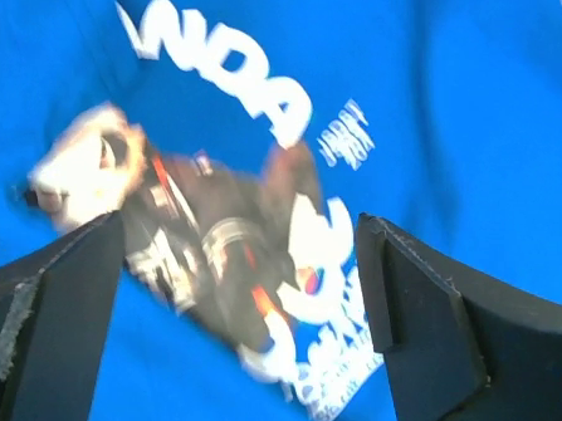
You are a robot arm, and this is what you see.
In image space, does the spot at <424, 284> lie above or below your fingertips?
below
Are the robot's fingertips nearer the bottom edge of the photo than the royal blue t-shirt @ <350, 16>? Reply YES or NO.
YES
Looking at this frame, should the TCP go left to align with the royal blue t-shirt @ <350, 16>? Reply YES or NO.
NO
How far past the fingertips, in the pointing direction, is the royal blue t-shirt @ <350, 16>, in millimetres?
~133mm
